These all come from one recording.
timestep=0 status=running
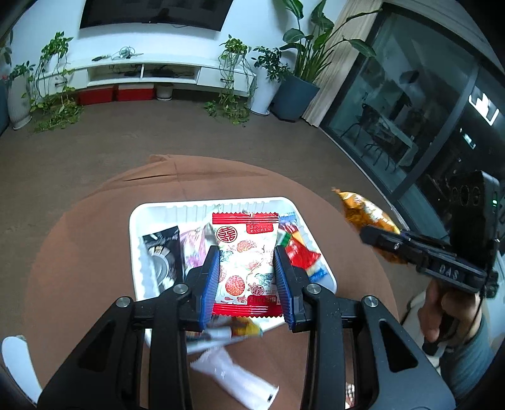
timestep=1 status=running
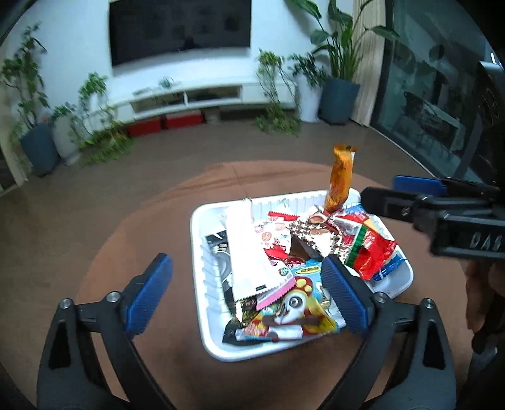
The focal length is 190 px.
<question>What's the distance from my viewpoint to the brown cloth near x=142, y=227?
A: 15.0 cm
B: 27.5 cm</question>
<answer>B: 27.5 cm</answer>
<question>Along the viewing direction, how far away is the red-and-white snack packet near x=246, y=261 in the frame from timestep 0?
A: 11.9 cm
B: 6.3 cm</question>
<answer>A: 11.9 cm</answer>
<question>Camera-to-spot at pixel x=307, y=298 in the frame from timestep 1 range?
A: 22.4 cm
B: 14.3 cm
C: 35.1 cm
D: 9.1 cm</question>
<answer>B: 14.3 cm</answer>
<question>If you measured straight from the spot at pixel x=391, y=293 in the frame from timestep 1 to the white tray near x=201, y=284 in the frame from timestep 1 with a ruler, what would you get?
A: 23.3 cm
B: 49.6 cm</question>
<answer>A: 23.3 cm</answer>
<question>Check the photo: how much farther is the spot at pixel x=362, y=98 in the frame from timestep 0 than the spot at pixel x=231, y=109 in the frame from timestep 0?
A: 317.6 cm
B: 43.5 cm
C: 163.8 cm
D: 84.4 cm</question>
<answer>B: 43.5 cm</answer>
